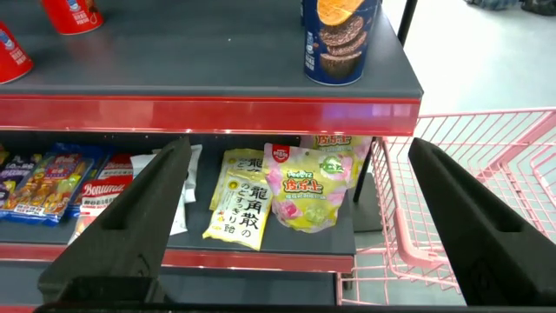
Operator: Does nudging the navy can at (336, 18) toward the right edge of the picture mean closing in on the red can at (74, 14) sideways? Answer in JSON.
Robot: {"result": "no"}
Operator: To stretch a string straight from the camera to one object, which needs the shorter string, the red can at (74, 14) or the navy can at (336, 18)? Answer in JSON.
Robot: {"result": "the navy can"}
Operator: As the camera sees it, on which side, left or right, is the navy can at (336, 18) free to be touched without a sideways swipe also catching the red can at (74, 14)? Answer in JSON.
Robot: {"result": "right"}
